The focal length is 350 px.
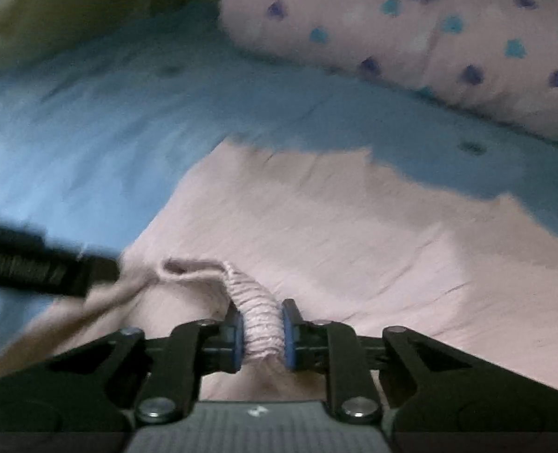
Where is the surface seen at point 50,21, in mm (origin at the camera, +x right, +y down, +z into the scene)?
(-753, -696, 820)

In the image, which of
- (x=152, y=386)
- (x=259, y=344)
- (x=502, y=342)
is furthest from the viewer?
(x=502, y=342)

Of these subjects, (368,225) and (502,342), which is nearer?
(502,342)

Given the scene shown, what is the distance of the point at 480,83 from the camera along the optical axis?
481 millimetres

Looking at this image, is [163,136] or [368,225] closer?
[368,225]

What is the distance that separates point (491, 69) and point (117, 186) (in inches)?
22.70

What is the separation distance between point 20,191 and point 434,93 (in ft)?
2.091

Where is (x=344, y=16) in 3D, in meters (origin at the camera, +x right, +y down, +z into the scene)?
(0.128, -0.393, 0.559)

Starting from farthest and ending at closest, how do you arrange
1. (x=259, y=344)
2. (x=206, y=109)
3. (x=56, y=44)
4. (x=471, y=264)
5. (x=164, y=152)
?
(x=56, y=44) → (x=206, y=109) → (x=164, y=152) → (x=471, y=264) → (x=259, y=344)

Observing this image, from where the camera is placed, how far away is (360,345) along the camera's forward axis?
0.084 m

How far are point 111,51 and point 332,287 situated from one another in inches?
40.98

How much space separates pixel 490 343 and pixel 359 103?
0.435 metres

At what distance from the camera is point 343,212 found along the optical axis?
10.86 inches

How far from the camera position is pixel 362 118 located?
1.556ft

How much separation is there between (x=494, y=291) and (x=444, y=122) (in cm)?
37.6

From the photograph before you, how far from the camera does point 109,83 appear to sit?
2.016ft

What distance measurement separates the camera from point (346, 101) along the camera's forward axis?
525 mm

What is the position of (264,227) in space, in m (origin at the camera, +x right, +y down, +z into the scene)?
(-0.011, 0.001, 0.259)

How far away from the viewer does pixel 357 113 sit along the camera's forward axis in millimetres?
486

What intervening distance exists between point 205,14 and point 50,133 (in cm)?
115.5

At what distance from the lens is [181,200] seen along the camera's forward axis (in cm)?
27.7

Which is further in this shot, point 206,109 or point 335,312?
point 206,109

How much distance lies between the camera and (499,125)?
530mm
